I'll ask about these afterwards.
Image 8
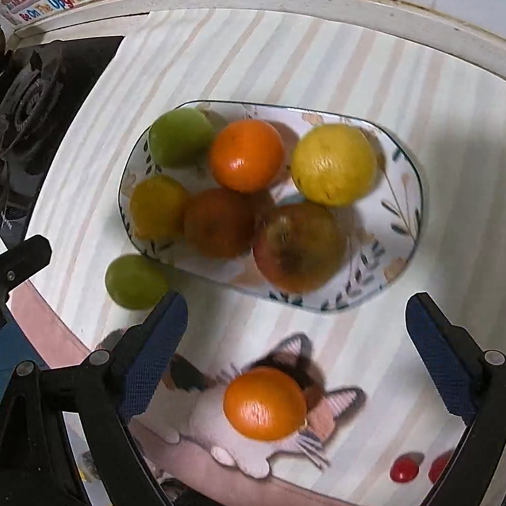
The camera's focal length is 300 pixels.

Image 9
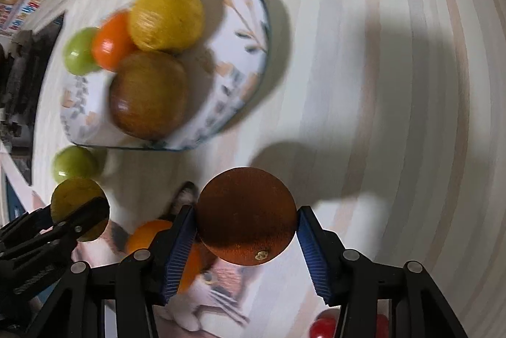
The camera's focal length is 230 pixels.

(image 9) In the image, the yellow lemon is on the left.
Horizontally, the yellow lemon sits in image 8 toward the right.
